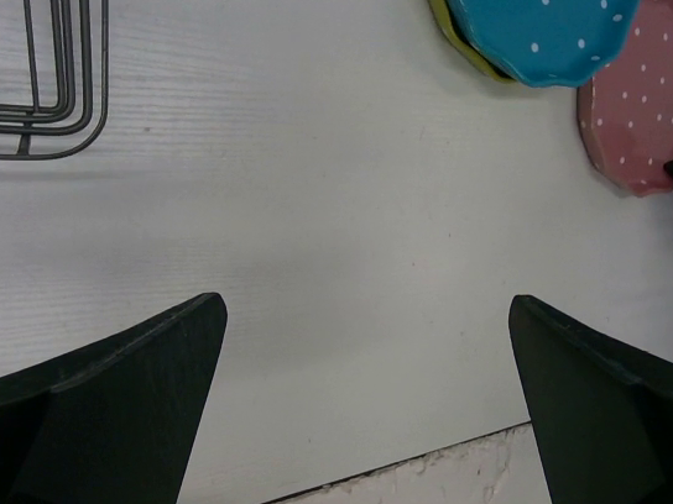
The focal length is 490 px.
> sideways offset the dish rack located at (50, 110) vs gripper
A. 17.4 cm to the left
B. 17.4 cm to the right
A
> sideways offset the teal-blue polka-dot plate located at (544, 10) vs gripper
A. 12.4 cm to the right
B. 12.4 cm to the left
A
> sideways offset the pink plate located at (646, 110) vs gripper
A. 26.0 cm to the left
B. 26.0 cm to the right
B
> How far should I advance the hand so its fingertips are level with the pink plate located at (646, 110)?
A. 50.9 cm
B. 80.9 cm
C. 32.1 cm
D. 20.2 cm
C
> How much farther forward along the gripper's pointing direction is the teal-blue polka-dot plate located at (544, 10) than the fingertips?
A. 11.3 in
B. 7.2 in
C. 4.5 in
A
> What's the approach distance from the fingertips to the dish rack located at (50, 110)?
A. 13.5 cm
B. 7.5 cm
A
